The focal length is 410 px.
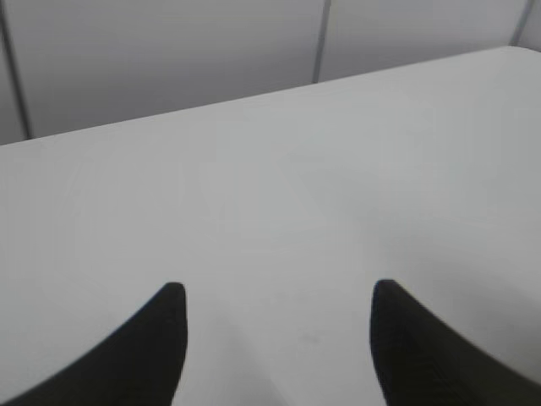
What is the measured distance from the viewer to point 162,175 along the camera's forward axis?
0.32 metres

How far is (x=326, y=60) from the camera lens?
1.852 feet

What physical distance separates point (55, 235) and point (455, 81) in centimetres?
50.5

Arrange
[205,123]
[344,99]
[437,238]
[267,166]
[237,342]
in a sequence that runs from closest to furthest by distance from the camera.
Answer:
[237,342], [437,238], [267,166], [205,123], [344,99]

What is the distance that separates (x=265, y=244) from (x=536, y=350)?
0.513 feet

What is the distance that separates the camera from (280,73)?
54.0 cm

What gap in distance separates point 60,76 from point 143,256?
0.27m

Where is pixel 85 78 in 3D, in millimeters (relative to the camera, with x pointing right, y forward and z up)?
(-190, 431, 114)

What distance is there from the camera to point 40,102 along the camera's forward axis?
1.383ft

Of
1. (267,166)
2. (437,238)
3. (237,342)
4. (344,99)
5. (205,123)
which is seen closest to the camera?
(237,342)

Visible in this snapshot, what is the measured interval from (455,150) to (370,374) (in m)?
0.27

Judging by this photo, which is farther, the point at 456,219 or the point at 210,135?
the point at 210,135

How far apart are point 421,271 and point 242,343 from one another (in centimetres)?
12.1

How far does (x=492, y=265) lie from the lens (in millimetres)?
268

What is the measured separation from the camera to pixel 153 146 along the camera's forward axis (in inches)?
13.92

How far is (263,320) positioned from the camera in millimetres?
215

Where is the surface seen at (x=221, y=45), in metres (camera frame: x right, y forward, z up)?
(-0.057, 0.482, 0.166)

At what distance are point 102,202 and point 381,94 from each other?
0.34 metres

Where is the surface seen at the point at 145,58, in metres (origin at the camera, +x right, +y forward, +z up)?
(-0.134, 0.450, 0.140)

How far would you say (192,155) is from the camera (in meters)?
0.35

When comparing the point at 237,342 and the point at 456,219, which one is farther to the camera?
the point at 456,219

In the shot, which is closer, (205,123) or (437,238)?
(437,238)

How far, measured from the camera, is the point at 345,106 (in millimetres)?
451
